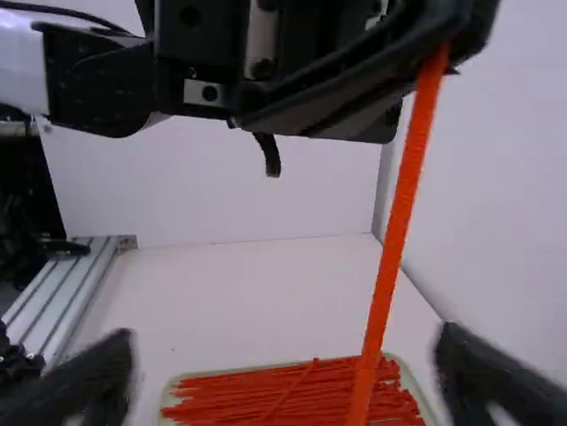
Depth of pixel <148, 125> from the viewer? 21.2 centimetres.
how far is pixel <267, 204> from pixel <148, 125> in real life 66.4 centimetres.
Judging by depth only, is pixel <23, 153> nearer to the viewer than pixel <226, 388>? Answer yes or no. No.
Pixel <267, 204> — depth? 87.4 centimetres.
